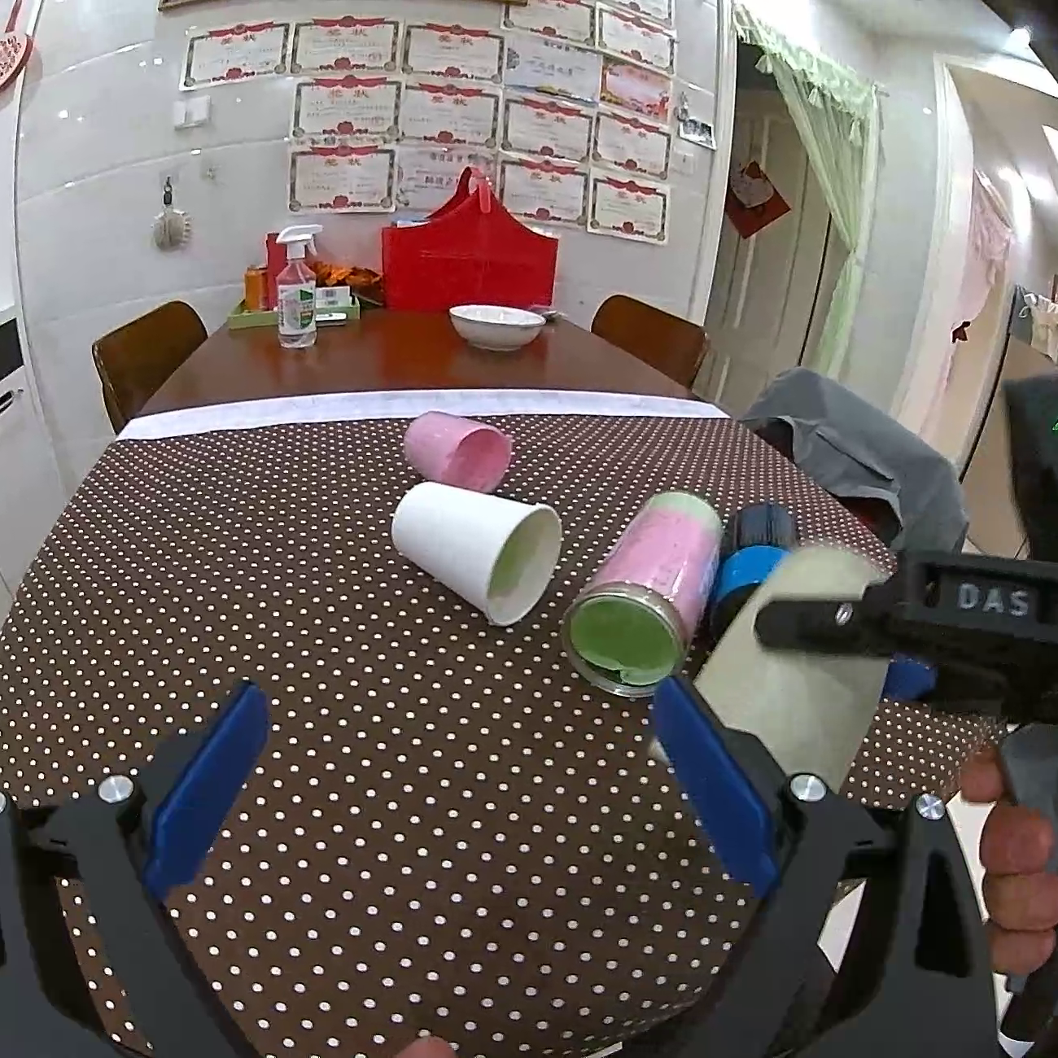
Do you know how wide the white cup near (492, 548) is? 6.0 cm
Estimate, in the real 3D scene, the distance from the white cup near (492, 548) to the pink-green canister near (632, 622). 8.2 cm
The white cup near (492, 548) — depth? 26.2 cm
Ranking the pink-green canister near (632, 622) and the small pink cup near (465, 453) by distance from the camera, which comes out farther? The small pink cup
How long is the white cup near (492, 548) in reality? 10.4 cm
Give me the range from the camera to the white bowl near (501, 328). 76.8 cm
